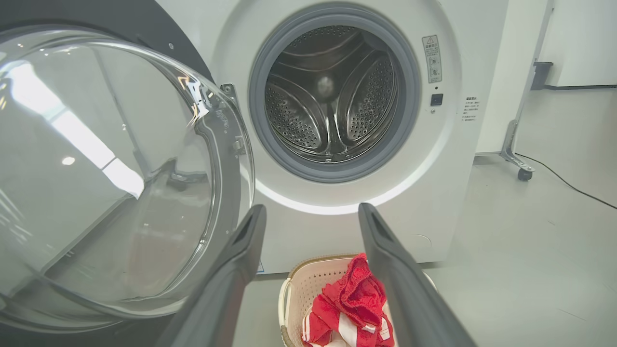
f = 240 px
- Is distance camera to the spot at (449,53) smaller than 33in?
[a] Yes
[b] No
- [a] Yes
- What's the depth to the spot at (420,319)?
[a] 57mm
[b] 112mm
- [a] 57mm
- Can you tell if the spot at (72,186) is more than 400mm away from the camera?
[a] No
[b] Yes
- [a] No
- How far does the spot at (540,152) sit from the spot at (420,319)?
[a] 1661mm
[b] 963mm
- [a] 1661mm
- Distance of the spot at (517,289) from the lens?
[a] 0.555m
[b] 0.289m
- [a] 0.555m
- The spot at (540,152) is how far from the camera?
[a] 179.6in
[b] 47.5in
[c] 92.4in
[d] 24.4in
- [b] 47.5in
